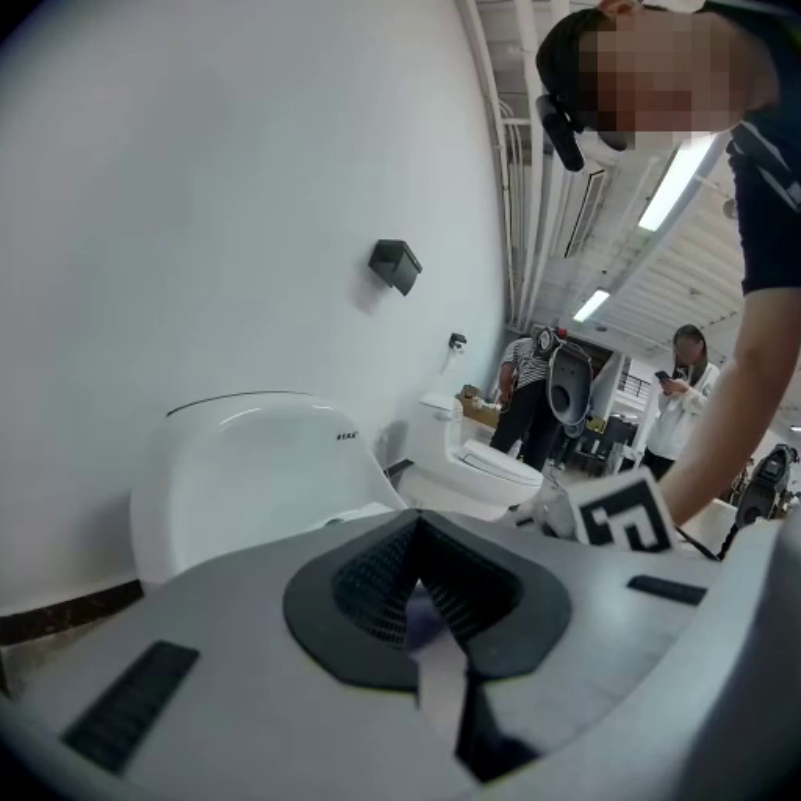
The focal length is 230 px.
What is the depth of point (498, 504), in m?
1.043
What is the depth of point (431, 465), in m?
1.159
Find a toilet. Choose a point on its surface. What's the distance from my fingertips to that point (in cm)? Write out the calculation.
Where the fingertips would meet: at (436, 506), depth ≈ 11.0 cm
Toilet: at (466, 476), depth ≈ 106.2 cm
Ahead = object depth - fingertip depth = 106.2 - 11.0 = 95.2 cm
Right of the fingertips ≈ 21.0 cm
Down from the fingertips ≈ 31.5 cm
Distance = √(ahead² + right² + down²) = √(95.2² + 21.0² + 31.5²) = 102.5 cm
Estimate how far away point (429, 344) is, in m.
1.406
